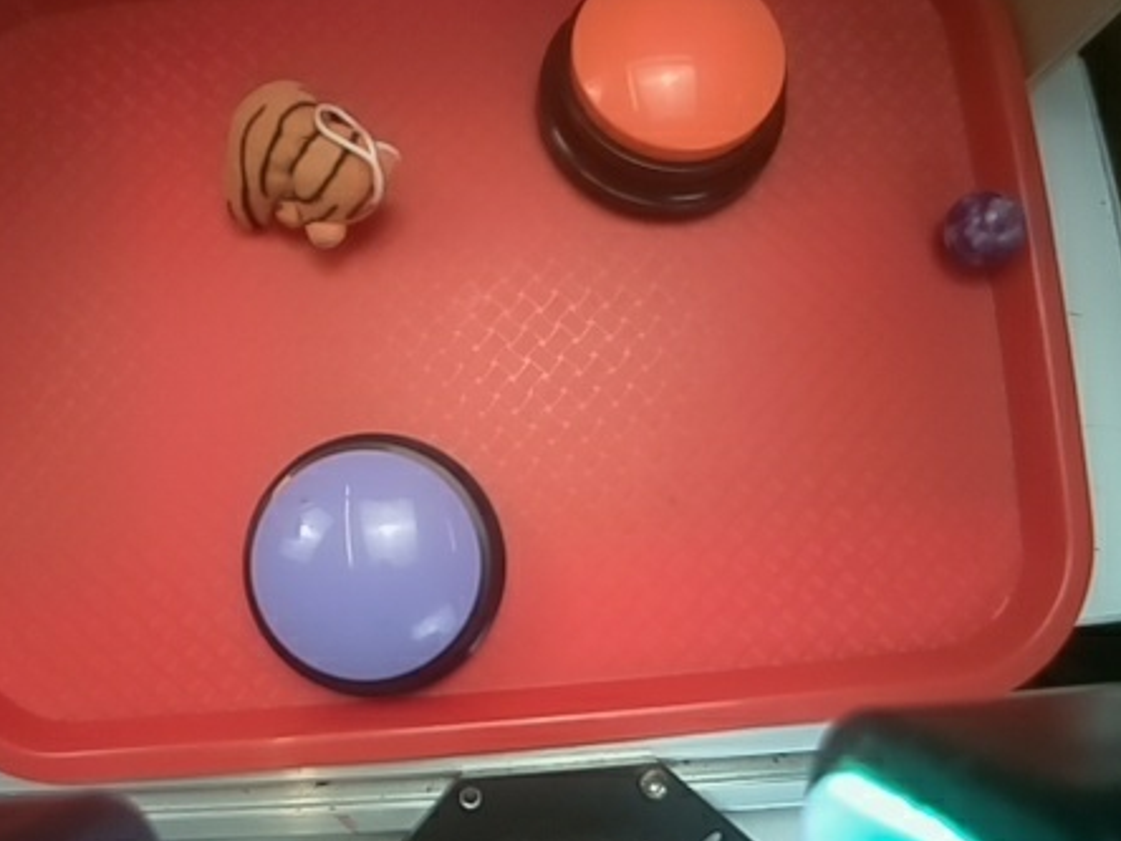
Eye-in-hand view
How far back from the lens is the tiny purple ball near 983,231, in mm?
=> around 278 millimeters
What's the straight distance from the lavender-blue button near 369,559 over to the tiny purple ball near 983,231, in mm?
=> around 237 millimeters
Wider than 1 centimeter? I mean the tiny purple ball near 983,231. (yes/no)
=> yes
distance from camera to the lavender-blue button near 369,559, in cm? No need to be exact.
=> around 25 centimeters
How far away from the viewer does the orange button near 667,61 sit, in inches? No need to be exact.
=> around 10 inches
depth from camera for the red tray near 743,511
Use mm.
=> around 290 millimeters
